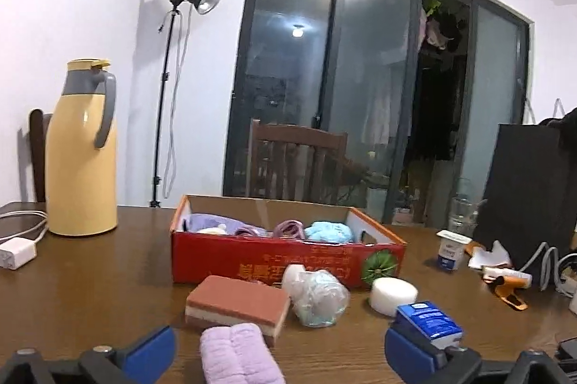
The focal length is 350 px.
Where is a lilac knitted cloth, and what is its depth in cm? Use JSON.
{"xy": [242, 373], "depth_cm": 23.8}
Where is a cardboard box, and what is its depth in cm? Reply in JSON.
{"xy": [255, 258], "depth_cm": 45.0}
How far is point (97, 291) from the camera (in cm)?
39.2
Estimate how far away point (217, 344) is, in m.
0.27
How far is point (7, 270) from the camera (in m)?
0.39
